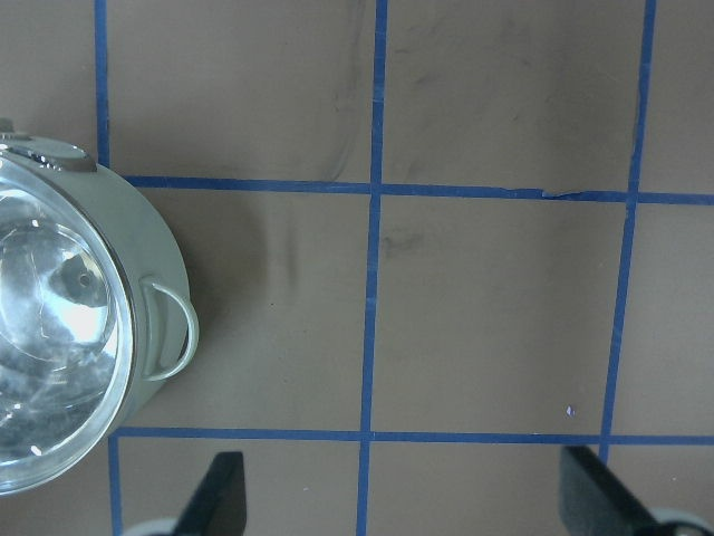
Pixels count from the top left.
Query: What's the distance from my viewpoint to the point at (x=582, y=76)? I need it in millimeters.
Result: It's roughly 456 millimeters from the lens.
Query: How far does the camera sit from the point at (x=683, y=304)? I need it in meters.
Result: 0.489 meters or so.
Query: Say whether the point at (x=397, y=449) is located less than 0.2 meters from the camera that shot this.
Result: No
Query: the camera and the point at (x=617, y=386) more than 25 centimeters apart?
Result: Yes
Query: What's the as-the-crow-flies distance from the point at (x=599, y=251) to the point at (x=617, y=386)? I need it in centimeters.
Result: roughly 13.5 centimeters
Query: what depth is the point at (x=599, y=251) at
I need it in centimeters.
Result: About 48.0 centimeters.
